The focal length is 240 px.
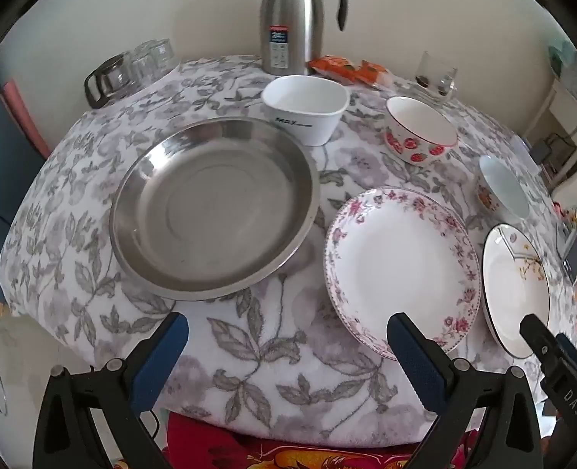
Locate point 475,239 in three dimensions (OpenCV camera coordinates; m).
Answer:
(0.248, 0.002, 0.241)

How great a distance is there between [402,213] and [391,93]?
1.005 feet

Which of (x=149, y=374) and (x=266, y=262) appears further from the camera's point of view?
(x=266, y=262)

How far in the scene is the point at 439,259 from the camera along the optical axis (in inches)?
8.77

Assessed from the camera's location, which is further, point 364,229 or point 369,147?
point 369,147

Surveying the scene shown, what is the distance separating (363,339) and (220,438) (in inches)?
5.91

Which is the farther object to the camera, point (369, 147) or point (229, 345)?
point (369, 147)

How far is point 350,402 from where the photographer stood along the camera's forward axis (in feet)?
0.533

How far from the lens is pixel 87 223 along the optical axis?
24.2cm

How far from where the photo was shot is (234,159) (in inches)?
11.25

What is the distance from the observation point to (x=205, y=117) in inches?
13.12

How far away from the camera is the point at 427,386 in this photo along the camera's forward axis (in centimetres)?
5.8

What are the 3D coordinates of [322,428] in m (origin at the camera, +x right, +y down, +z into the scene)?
(0.030, 0.165, 0.151)

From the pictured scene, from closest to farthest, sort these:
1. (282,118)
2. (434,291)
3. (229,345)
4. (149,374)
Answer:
(149,374)
(229,345)
(434,291)
(282,118)

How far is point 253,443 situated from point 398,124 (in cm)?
37.2

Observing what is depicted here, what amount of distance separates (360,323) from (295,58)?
46.2 centimetres

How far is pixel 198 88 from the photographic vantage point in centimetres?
38.7

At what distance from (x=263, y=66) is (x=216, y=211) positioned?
1.227 feet

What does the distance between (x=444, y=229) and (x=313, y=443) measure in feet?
0.854

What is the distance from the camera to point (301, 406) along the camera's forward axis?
0.162m

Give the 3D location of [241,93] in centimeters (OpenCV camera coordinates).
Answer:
(-8.5, -25.8, 36.8)

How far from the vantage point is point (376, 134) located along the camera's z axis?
0.319m

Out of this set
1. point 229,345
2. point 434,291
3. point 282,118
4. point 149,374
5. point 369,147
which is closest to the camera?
point 149,374
